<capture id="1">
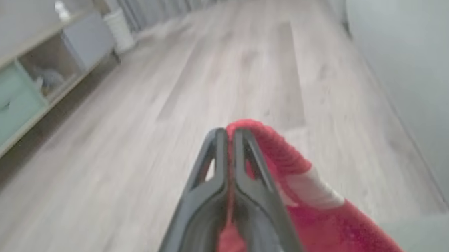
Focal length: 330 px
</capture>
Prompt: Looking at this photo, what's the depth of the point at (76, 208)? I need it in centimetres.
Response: approx. 128 cm

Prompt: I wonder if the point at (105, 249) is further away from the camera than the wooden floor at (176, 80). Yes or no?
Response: no

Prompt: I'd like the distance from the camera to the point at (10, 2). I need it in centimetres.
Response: approx. 227 cm

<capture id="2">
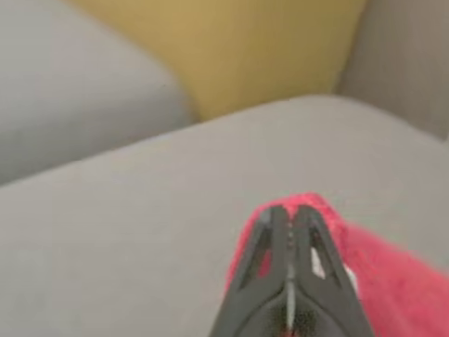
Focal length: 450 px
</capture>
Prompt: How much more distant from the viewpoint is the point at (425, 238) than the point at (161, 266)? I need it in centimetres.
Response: approx. 8 cm

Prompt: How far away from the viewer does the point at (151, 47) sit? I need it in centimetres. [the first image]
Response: approx. 288 cm

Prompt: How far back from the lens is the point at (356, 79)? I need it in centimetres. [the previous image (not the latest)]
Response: approx. 129 cm

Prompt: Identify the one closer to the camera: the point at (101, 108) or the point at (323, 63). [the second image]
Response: the point at (101, 108)

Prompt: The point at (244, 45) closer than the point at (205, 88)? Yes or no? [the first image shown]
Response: no

